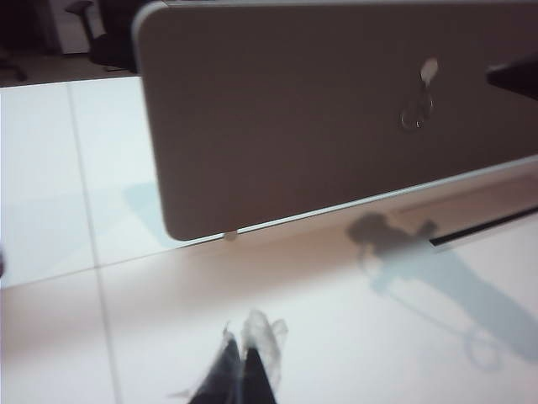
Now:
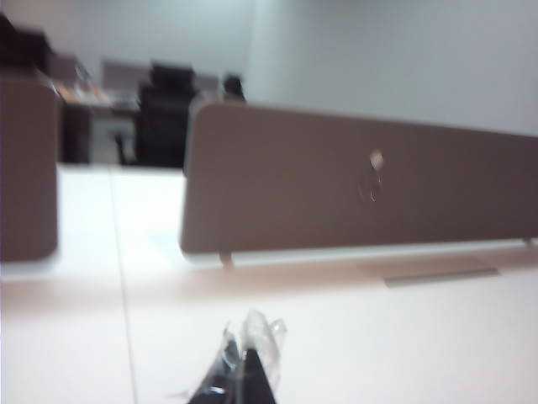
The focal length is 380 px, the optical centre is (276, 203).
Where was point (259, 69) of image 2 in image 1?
out of view
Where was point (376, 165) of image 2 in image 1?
[428, 79]
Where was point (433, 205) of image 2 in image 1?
[494, 120]
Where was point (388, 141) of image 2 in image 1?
[449, 44]
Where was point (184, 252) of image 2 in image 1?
[173, 237]
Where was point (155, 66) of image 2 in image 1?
out of view
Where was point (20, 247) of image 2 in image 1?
out of view
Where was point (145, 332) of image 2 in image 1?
[133, 376]
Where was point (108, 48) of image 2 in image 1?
out of view
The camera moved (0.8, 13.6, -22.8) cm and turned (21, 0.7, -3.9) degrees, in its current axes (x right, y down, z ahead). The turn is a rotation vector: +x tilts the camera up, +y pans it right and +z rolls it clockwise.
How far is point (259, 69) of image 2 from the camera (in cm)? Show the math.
Match in image 1: out of view, so can't triangulate
Depth by eye ≈ 391.6 cm
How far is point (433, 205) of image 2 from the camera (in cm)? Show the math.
Match in image 1: (494, 120)
Lens distortion: small
With the camera's turn undone = (494, 120) rotated by (-21, -0.7, 3.9) degrees = (487, 276)
Parallax in y = 276 - 205 = 71 px
Pixels from centre = 276 - 203 = 73 px
Depth = (focal length × move down - pixels from centre × move ahead) / parallax = (380 × 13.6 - 73 × (-22.8)) / 71 = (5168 - (-1664.4)) / 71 = 6832.4 / 71 = 96.2 cm
